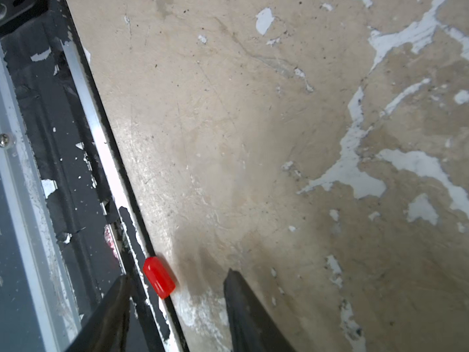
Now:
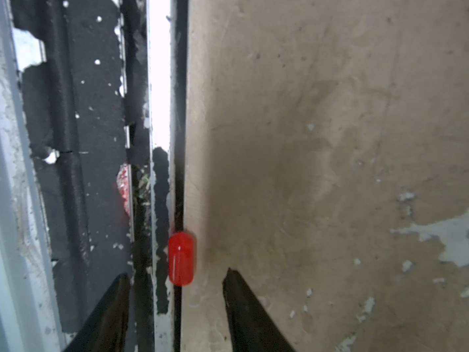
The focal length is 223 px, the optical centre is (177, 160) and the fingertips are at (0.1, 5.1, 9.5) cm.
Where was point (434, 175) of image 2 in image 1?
[294, 143]
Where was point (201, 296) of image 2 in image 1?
[191, 310]
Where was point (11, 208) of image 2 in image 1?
[50, 280]
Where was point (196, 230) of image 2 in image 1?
[163, 252]
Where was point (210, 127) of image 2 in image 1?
[144, 182]
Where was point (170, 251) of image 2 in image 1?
[146, 273]
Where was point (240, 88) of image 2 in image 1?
[151, 155]
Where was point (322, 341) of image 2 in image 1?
[321, 322]
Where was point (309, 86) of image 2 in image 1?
[185, 136]
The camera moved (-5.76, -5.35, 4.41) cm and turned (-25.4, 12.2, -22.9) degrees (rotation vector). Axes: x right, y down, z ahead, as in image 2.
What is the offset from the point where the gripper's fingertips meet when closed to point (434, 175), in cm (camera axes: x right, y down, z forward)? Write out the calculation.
Match in image 1: (294, 143)
Lens distortion: small
Corrected for the turn = (294, 143) rotated by (25.4, -12.2, 22.9) degrees = (264, 83)
Shift in x = 264 - 434 = -170 px
Pixels from centre = 264 - 177 = 87 px
Depth = (focal length * move right - pixels from centre * move ahead) / shift = (223 * (-5.76) - 87 * 4.41) / (-170) = (-1284.48 - 383.67) / (-170) = -1668.15 / (-170) = 9.8 cm
Right of the camera = (x - centre x) * depth / focal length = (434 - 177) * 9.8 / 223 = 11.3 cm
Down from the camera = (y - centre y) * depth / focal length = (175 - 160) * 9.8 / 223 = 0.7 cm
Offset = (right, down, depth) - fingertips = (11.3, 0.7, 9.8) - (0.1, 5.1, 9.5) = (11.2, -4.4, 0.3) cm
Between the fingers? no
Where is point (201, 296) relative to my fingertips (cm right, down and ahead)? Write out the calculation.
Match in image 1: (191, 310)
Lens distortion: small
Corrected for the turn = (191, 310) rotated by (25.4, -12.2, 22.9) degrees = (111, 184)
Shift in y = 184 - 296 = -112 px
Pixels from centre = 184 - 160 = 24 px
Depth = (focal length * move down - pixels from centre * move ahead) / shift = (223 * (-5.35) - 24 * 4.41) / (-112) = (-1193.05 - 105.84) / (-112) = -1298.89 / (-112) = 11.6 cm
Right of the camera ≈ 1.2 cm
Down from the camera ≈ 6.6 cm
Offset = (right, down, depth) - fingertips = (1.2, 6.6, 11.6) - (0.1, 5.1, 9.5) = (1.1, 1.5, 2.1) cm
Between the fingers? no
